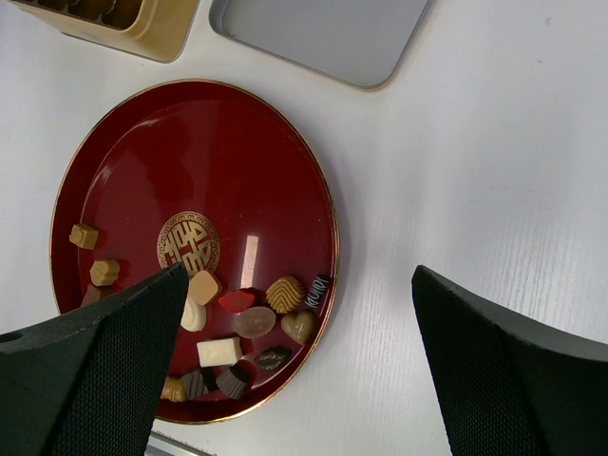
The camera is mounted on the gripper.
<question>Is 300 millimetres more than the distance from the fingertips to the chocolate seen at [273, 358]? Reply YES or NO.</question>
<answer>YES</answer>
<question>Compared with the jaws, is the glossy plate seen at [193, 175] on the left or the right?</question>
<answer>left</answer>
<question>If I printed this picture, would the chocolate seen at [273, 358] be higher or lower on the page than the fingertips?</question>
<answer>lower</answer>
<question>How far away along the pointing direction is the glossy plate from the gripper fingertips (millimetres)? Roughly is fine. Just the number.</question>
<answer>179</answer>
